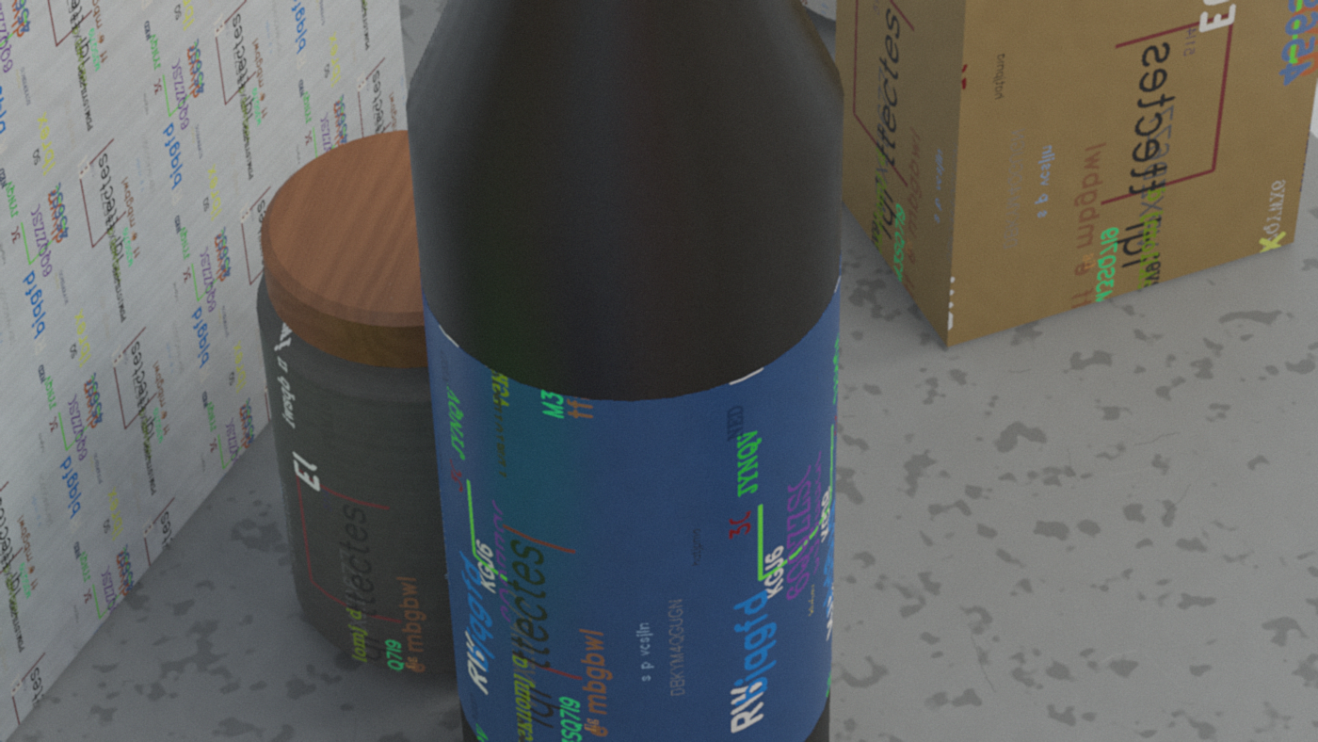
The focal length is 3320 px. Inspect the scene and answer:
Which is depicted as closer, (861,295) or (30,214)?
(30,214)

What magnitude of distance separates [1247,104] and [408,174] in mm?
218

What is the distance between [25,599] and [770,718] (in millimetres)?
169

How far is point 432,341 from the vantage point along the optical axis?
1.953 ft

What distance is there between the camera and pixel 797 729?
65.4 cm

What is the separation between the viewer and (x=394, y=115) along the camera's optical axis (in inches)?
31.49

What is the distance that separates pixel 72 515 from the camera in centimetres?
71.3

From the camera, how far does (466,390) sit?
0.589 meters

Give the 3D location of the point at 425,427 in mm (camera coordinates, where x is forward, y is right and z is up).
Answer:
(669, -47, -11)

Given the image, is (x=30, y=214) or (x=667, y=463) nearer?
(x=667, y=463)

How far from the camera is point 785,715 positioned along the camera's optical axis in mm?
646

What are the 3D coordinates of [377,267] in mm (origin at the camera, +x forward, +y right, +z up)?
(664, -56, 21)

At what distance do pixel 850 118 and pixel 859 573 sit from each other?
130mm

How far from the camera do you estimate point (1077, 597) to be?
2.430 ft

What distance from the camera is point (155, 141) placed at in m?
0.698

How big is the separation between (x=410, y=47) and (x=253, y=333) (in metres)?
0.152

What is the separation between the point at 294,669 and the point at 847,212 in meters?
0.199

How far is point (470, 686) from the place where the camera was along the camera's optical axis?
2.143 feet

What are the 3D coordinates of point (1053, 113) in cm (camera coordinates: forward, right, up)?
(76.3, 9.1, 5.9)

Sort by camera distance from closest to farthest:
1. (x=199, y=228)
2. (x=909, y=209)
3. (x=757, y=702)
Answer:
1. (x=757, y=702)
2. (x=199, y=228)
3. (x=909, y=209)

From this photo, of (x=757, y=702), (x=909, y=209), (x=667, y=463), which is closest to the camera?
(x=667, y=463)

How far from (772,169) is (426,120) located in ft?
0.196
